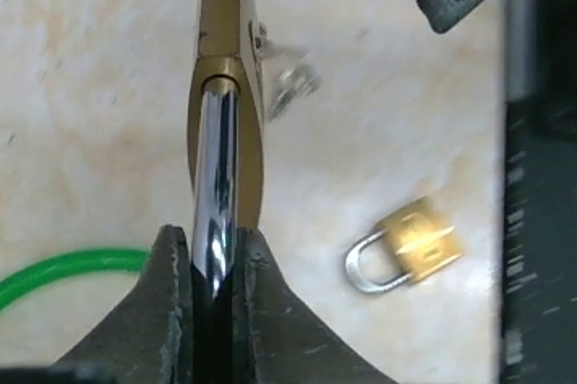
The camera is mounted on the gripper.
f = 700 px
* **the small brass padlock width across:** 3.5 centimetres
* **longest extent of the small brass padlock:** 6.2 centimetres
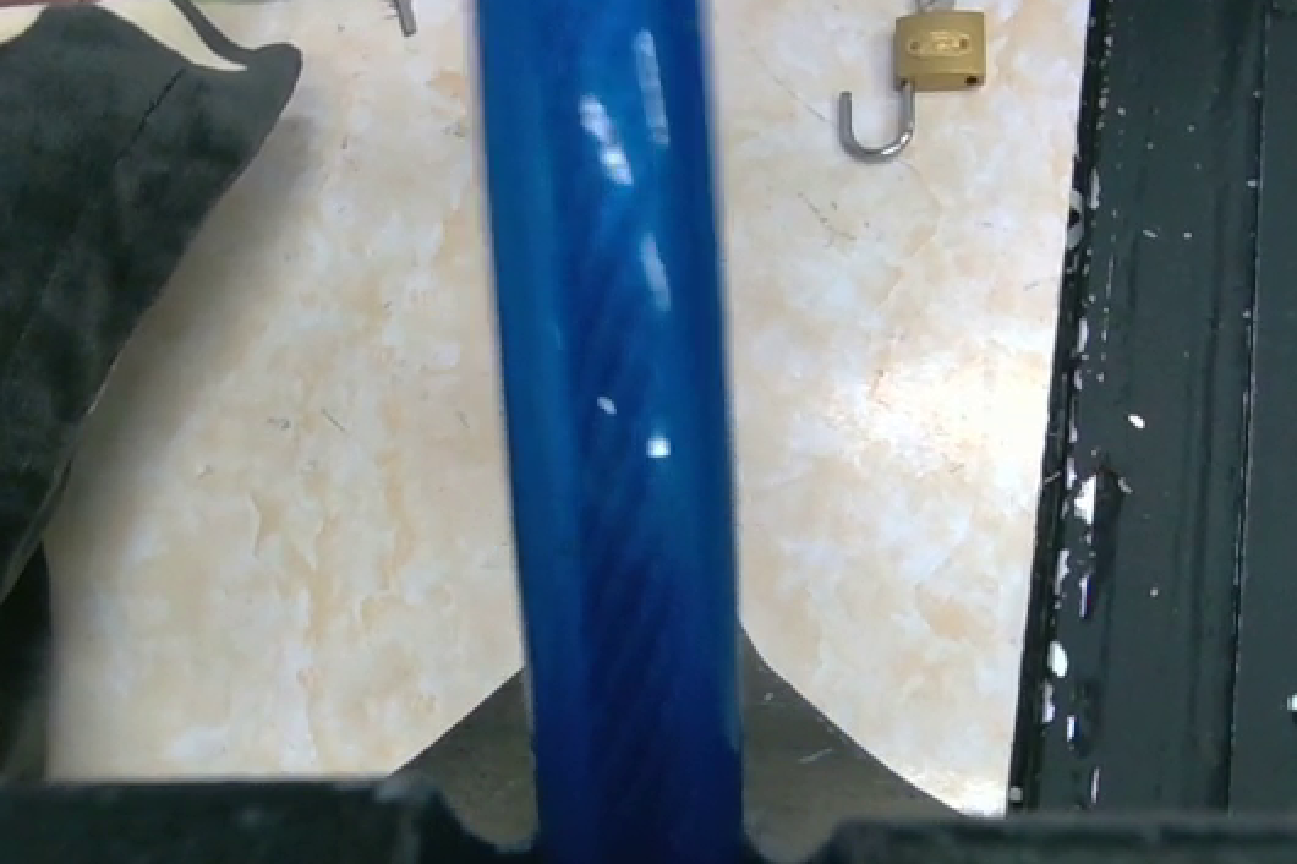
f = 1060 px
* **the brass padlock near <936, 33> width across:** 3.7 centimetres
